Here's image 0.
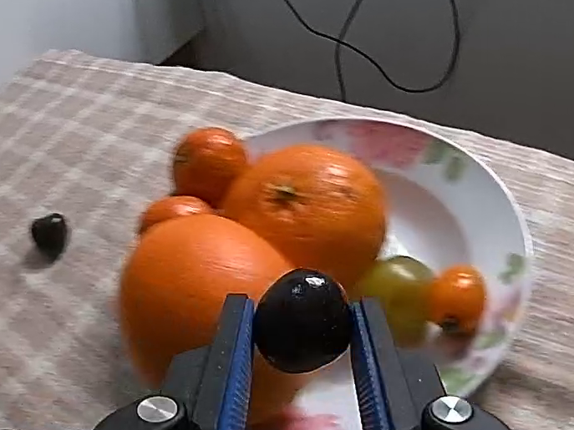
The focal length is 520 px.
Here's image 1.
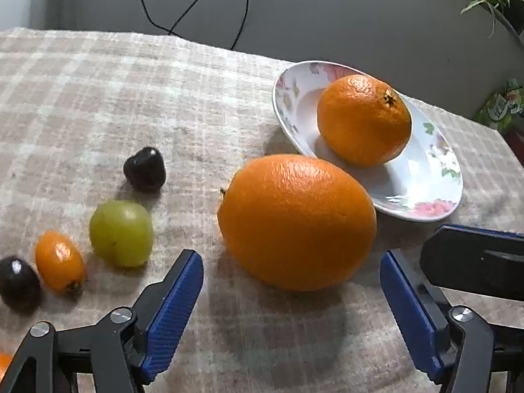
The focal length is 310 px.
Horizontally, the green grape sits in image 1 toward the left.
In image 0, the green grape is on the right.
